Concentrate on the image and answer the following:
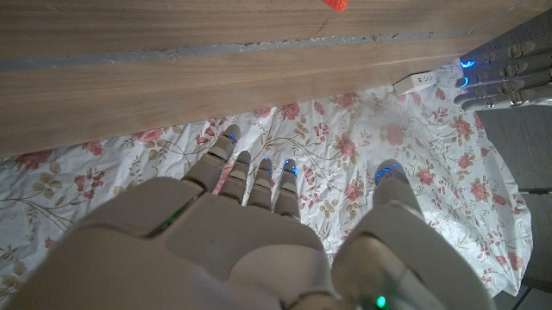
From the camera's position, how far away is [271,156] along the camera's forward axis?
54.2 cm

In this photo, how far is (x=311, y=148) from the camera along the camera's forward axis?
57.2cm

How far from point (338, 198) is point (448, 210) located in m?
0.416

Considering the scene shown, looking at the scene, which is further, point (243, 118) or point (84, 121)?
point (243, 118)

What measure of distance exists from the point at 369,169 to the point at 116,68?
2.064 feet

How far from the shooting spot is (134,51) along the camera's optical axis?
219 millimetres

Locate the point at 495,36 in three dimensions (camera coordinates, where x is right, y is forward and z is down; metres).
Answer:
(0.642, 0.574, -0.344)

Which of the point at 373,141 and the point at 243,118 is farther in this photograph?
the point at 373,141

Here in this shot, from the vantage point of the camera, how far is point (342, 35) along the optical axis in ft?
1.047

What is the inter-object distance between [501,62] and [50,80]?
0.585 meters

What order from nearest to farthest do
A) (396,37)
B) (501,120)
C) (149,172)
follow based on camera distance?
(396,37)
(149,172)
(501,120)

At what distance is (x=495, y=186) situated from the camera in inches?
30.32

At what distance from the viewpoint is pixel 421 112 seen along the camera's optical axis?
77.9 centimetres

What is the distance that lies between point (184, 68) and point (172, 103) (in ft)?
0.356

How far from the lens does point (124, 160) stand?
0.429m

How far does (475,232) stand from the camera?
0.687 metres

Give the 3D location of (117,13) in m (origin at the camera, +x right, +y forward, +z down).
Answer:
(-0.145, 0.174, -0.124)

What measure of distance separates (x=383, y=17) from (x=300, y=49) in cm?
13.7

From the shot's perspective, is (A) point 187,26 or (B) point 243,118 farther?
(B) point 243,118

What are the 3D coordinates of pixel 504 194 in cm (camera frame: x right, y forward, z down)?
(89.7, 77.1, 11.9)

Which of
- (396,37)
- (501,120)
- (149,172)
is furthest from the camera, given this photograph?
(501,120)

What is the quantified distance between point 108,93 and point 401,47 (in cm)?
56.9

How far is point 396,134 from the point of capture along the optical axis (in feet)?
2.173
